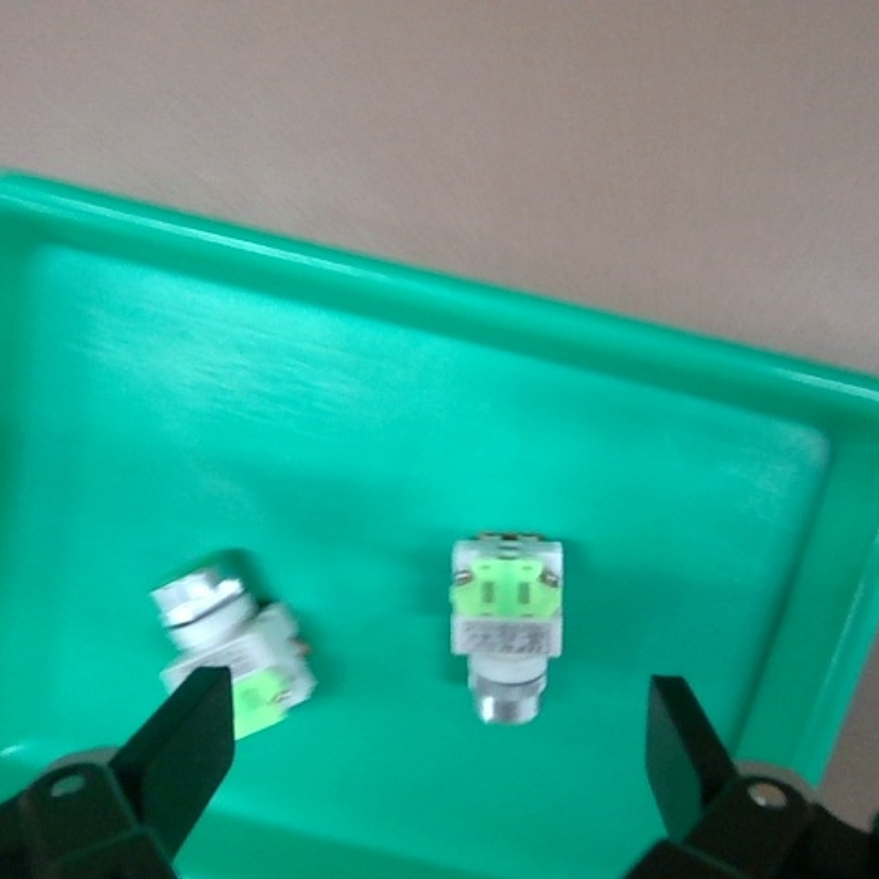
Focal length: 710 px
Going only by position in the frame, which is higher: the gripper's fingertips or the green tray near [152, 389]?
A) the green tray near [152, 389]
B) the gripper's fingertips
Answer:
A
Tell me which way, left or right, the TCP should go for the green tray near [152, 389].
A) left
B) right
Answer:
A
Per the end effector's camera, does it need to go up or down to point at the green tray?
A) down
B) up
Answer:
B
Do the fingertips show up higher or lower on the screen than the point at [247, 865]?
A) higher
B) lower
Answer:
A
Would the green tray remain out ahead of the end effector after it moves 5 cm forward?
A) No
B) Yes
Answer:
B
